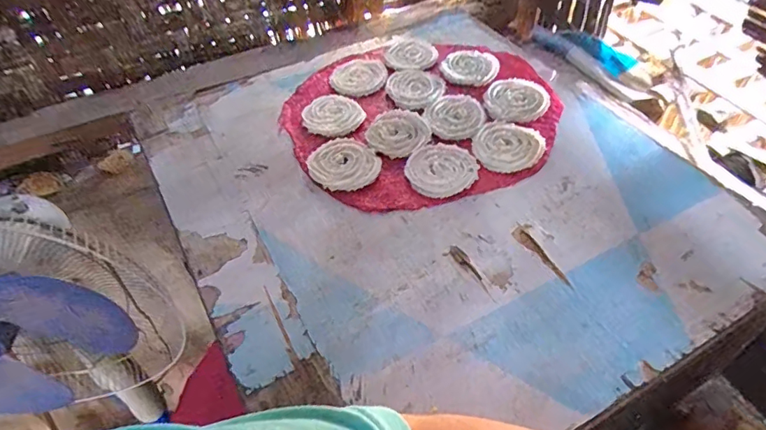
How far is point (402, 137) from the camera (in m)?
0.602
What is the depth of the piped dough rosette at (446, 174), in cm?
57.0
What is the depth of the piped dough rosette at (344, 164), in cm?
57.9
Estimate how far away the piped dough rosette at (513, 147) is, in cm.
58.9
